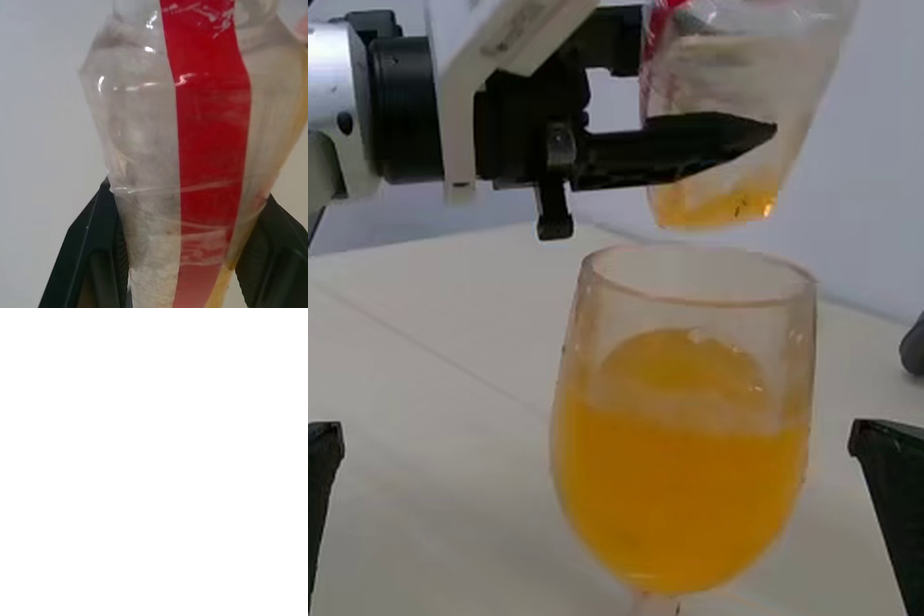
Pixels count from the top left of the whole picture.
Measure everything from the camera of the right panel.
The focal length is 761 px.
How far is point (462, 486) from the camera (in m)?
0.402
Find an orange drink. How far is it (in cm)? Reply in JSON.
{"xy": [684, 472], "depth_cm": 17.7}
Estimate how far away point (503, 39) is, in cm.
20.1
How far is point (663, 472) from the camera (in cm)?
17.8
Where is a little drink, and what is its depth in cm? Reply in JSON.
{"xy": [715, 206], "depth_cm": 28.4}
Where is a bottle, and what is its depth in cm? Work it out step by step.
Location: (753, 49)
Endpoints: (641, 71), (834, 71)
Apparent size = 834 - 641 = 193 px
True size ≈ 6.1 cm
Depth = focal length * true size / apparent size = 761 * 6.1 / 193 = 24.1 cm
